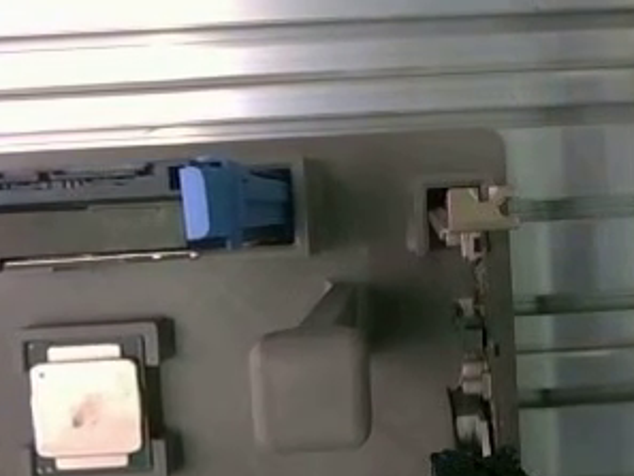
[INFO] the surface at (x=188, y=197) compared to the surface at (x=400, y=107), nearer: The surface at (x=188, y=197)
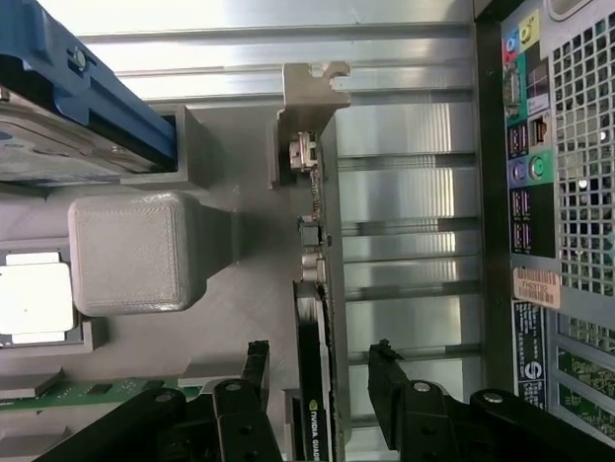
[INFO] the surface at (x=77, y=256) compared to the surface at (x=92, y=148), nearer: The surface at (x=77, y=256)
